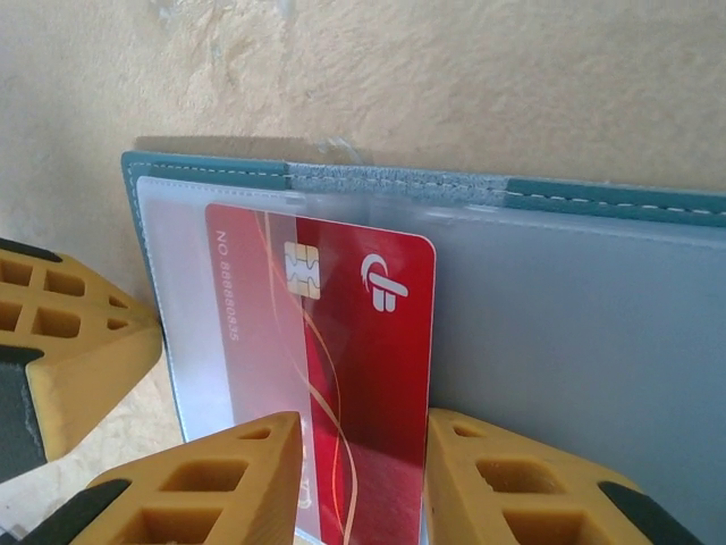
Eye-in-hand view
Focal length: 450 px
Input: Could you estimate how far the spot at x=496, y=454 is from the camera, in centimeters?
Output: 7.2 cm
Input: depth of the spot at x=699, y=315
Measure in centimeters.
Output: 6.6 cm
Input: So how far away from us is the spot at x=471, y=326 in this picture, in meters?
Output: 0.084 m
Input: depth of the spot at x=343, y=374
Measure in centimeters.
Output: 9.1 cm
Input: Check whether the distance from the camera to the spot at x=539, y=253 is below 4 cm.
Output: nope
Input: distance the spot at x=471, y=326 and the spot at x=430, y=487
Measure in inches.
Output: 1.3 in
